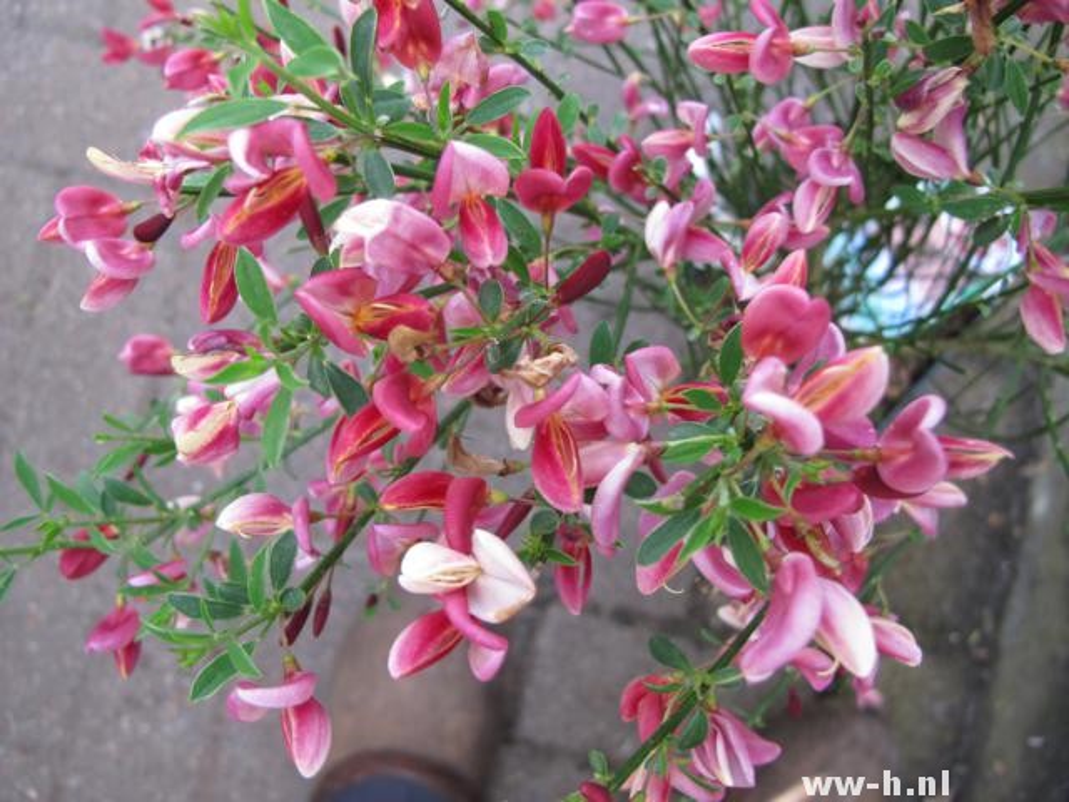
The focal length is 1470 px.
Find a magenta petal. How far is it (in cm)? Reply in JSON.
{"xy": [785, 619], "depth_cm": 21.3}
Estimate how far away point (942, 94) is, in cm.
25.3
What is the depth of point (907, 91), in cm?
26.0
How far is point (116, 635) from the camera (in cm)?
30.9
